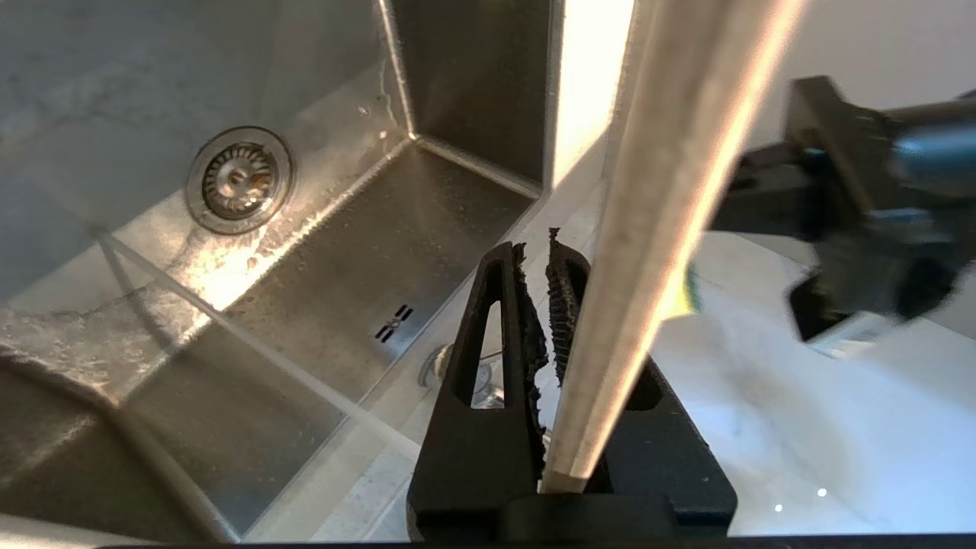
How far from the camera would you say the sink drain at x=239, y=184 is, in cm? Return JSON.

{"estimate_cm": 49.3}

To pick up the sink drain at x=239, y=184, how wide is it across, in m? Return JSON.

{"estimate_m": 0.106}

